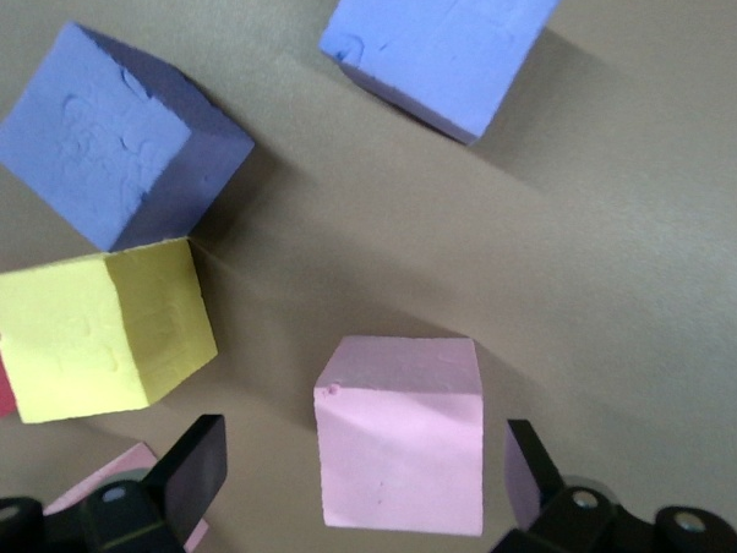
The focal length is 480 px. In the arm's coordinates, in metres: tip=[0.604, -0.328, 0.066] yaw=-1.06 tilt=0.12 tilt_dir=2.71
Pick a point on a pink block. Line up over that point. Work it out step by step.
Pink block: at (399, 438)
Going straight down, the gripper lands at: (370, 429)
Gap right in the image ≈ 0.011 m
Gap up in the image ≈ -0.003 m
Image right, in the arm's axes = (cos(yaw), sin(yaw)) = (cos(-1.06), sin(-1.06)) = (0.489, -0.872)
Image up, in the arm's axes = (-sin(yaw), cos(yaw)) = (0.872, 0.489)
Move = gap right × image right + gap up × image up = 0.011 × (0.489, -0.872) + (-0.003) × (0.872, 0.489) = (0.003, -0.011) m
Goal = tip + move = (0.604, -0.328) + (0.003, -0.011) = (0.607, -0.339) m
Length of the move = √(0.003² + (-0.011)²) = 0.011 m
Already lined up (within 0.02 m)? 0.011 < 0.02, so yes
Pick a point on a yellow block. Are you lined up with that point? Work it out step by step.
Yellow block: at (104, 332)
Going straight down, the gripper lands at: (370, 429)
Gap right in the image ≈ -0.104 m
Gap up in the image ≈ 0.034 m
Image right, in the arm's axes = (cos(yaw), sin(yaw)) = (cos(-1.06), sin(-1.06)) = (0.489, -0.872)
Image up, in the arm's axes = (-sin(yaw), cos(yaw)) = (0.872, 0.489)
Move = gap right × image right + gap up × image up = -0.104 × (0.489, -0.872) + 0.034 × (0.872, 0.489) = (-0.021, 0.107) m
Goal = tip + move = (0.604, -0.328) + (-0.021, 0.107) = (0.583, -0.221) m
Length of the move = √((-0.021)² + 0.107²) = 0.109 m
Lined up (within 0.02 m)? 0.109 ≥ 0.02, so no
